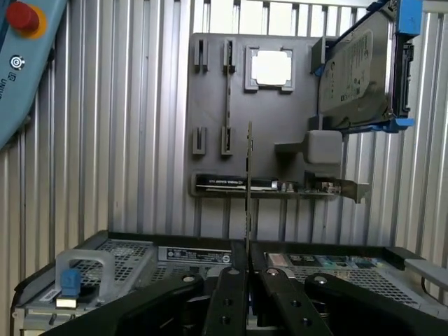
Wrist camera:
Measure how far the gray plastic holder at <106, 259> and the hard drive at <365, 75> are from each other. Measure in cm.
28.9 cm

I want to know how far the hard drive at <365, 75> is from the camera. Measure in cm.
25.3 cm

